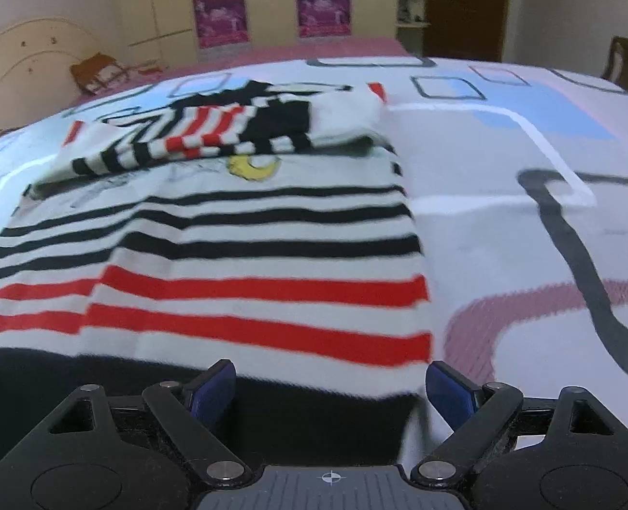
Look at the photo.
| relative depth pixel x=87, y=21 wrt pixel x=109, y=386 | 139.1 centimeters |
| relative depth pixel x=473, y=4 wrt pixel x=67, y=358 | 222.4 centimeters |
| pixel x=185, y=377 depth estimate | 16.8 centimeters |
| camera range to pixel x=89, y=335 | 18.7 centimeters |
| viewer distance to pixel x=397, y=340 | 17.7 centimeters |
